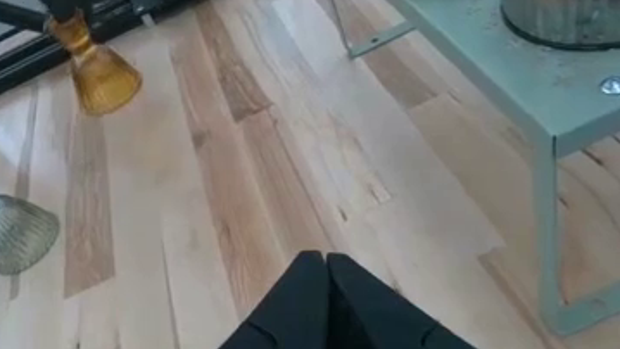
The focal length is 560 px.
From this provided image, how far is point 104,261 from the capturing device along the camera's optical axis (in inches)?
17.34

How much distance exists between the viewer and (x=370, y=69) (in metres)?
0.504

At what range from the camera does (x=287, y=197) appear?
0.428m

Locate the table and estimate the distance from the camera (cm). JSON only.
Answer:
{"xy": [211, 194], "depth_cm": 45.5}

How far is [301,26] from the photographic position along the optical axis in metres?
0.589

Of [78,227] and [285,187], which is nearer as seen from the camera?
[285,187]

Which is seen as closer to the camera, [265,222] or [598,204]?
[598,204]

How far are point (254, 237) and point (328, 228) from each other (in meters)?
0.056

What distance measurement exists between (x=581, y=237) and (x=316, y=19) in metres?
0.355

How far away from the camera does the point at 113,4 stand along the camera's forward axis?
726 millimetres

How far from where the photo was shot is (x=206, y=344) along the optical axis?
1.179 ft

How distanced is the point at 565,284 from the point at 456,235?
0.068 metres

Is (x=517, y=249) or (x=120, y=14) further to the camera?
(x=120, y=14)

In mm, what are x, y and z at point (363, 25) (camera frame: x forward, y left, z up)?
(555, -51, 146)

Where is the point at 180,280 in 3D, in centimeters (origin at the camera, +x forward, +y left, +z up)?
(40.3, 9.5, -7.7)

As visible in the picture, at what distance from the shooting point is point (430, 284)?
0.343 metres

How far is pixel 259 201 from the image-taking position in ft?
1.424

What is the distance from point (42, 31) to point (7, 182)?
22.1cm
